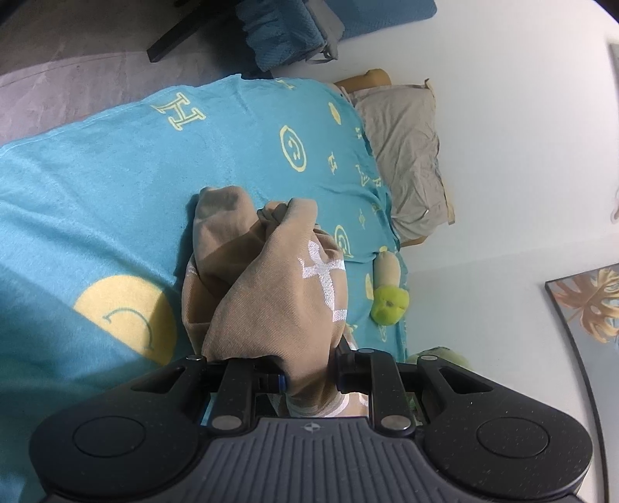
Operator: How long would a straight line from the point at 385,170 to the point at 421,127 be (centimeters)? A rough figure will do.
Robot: approx. 24 cm
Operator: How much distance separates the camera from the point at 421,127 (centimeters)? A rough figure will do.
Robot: approx. 100 cm
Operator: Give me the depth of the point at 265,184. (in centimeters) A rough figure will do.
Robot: approx. 32 cm
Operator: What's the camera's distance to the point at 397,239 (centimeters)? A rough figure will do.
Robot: approx. 122 cm
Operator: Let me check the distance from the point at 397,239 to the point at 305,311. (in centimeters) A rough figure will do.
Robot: approx. 118 cm
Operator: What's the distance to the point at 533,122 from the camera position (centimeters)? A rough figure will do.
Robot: approx. 95 cm
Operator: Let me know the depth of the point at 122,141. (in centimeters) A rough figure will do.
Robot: approx. 16 cm
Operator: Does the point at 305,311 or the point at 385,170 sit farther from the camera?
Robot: the point at 385,170
